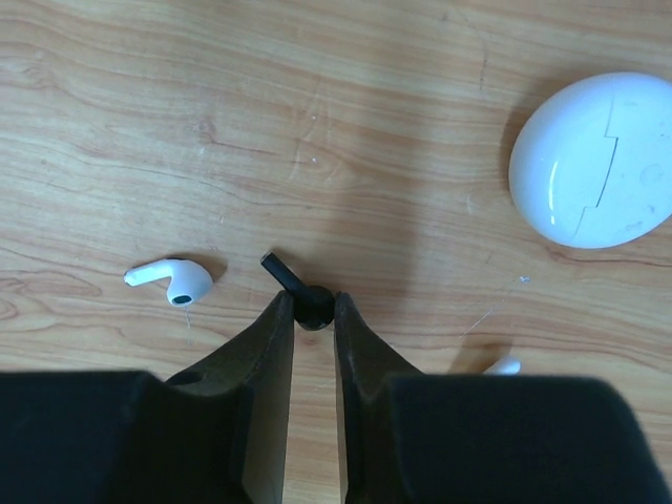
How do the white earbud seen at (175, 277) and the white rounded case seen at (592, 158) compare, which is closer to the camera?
white rounded case
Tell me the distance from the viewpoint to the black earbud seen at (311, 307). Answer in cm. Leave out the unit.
14.5
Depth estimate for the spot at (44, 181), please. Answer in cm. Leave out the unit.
13.8
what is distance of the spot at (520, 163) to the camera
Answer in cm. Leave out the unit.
11.9
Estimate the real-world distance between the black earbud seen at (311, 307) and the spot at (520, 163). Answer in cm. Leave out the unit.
8.2
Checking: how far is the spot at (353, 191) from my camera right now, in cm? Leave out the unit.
13.5
